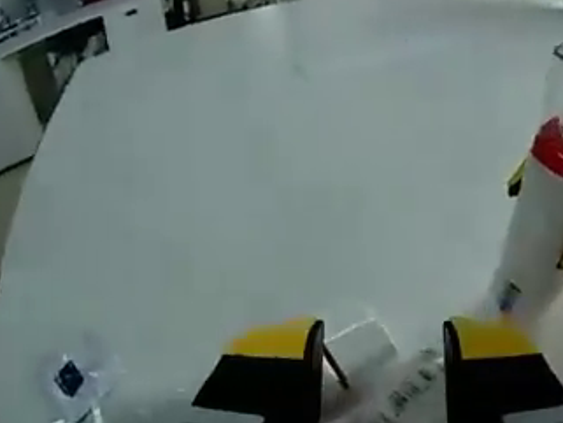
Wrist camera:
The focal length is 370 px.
Which of these is closer to the viewer: the spot at <341, 7> or the spot at <213, 297>? Return JSON.
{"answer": "spot at <213, 297>"}
What distance is the spot at <186, 267> from the camera at, in mm? Return JSON.
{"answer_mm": 282}
Say the depth of the spot at <544, 85>. (in mm) Return JSON.
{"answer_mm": 404}
How far is the spot at <395, 30> from where the picture was taken, in mm? Return JSON.
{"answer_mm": 651}
